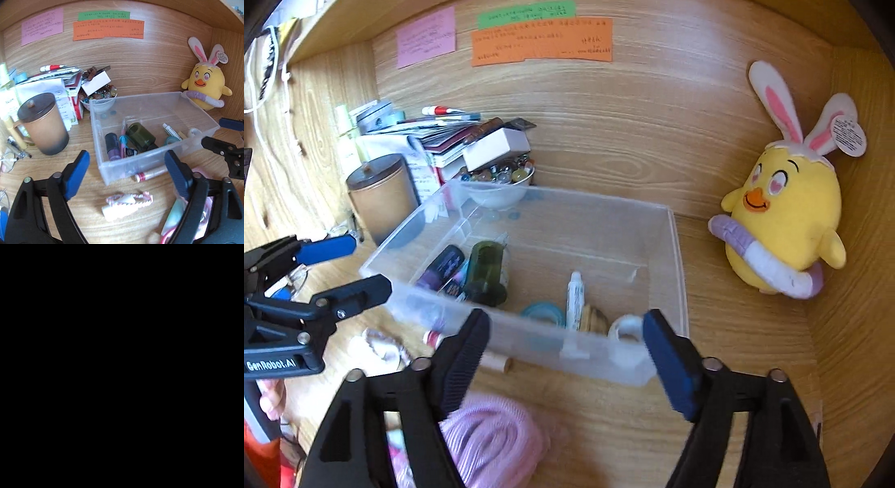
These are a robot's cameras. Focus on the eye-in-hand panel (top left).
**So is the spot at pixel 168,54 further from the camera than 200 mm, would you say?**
Yes

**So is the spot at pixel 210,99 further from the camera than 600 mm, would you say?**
No

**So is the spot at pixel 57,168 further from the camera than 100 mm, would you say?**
Yes

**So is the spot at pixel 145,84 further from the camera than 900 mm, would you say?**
No

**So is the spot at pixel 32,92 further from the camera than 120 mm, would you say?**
Yes

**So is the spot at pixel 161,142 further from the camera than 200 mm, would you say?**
Yes

